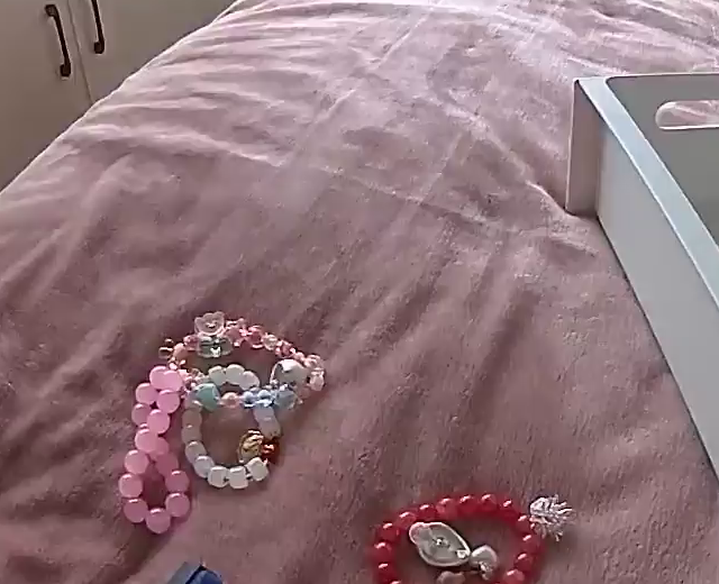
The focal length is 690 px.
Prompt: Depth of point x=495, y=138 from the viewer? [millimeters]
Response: Maybe 477 mm.

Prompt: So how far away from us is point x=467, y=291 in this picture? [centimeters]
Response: About 38 cm from the camera.

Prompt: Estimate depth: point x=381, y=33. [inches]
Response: 24 in, roughly.

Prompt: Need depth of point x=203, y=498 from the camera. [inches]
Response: Its depth is about 12 in.

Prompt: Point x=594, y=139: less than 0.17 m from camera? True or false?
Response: False

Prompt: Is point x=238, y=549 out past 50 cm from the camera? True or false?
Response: False

